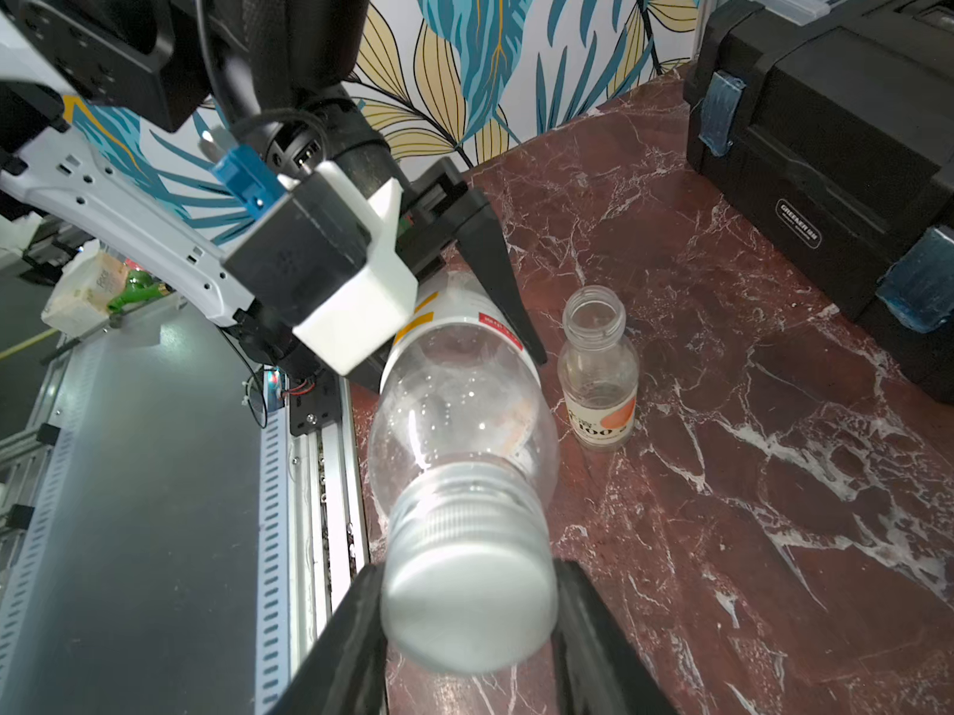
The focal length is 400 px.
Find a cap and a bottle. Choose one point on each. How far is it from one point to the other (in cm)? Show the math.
Cap: at (468, 604), depth ≈ 8.1 cm
Bottle: at (596, 358), depth ≈ 28.7 cm
Gap in the image plane ≈ 9.9 cm
Depth gap = 28.7 - 8.1 = 20.6 cm
Total distance = sqrt(gap in the image plane^2 + depth gap^2) = sqrt(9.9^2 + 20.6^2) = 22.9 cm
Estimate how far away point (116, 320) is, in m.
0.765
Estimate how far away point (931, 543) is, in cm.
31.2
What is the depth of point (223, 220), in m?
0.720
